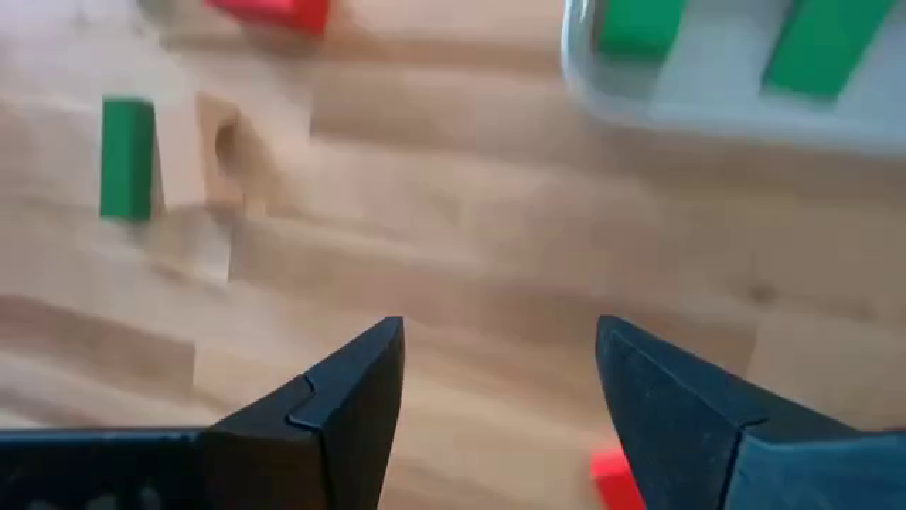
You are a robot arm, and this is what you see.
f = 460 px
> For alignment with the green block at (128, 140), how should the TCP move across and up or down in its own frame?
21.7 centimetres to the left / 2.4 centimetres up
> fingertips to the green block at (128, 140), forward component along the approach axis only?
about 19.1 centimetres
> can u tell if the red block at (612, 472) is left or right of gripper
right
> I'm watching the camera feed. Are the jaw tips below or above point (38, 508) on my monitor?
above
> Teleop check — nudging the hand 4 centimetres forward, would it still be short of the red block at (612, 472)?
yes
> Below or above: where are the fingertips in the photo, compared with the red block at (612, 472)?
above
